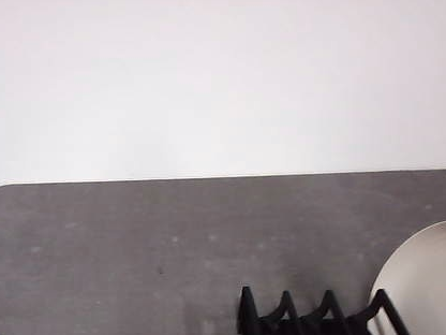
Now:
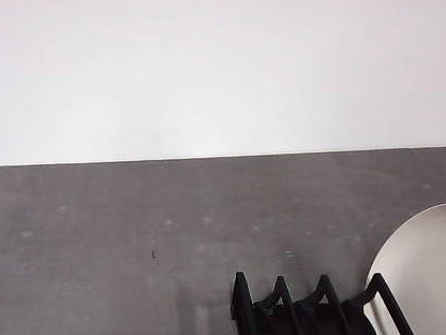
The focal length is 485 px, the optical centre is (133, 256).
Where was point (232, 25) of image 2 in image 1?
[237, 51]
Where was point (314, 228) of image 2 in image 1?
[318, 246]
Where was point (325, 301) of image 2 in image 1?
[330, 316]
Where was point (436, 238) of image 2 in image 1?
[438, 255]
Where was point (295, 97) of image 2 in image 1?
[298, 120]
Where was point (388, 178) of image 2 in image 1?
[390, 199]
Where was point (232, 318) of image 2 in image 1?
[238, 333]
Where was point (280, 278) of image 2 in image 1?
[285, 293]
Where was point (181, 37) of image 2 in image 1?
[188, 61]
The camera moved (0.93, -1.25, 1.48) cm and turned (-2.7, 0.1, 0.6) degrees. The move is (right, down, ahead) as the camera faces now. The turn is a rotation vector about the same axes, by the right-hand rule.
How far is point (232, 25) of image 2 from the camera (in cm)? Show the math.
Same point in image 1: (237, 51)
Lens distortion: small
Without the rotation = (237, 51) rotated by (2.7, -0.1, -0.6) degrees = (236, 22)
Shift in x = 236 - 232 = 4 px, too small to triangulate
Depth by eye: about 78.8 cm
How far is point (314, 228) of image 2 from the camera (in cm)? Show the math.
Same point in image 1: (318, 246)
Lens distortion: small
Without the rotation = (318, 246) rotated by (2.7, -0.1, -0.6) degrees = (317, 221)
Shift in y = 221 - 228 = -7 px, too small to triangulate
Depth by eye: about 77.7 cm
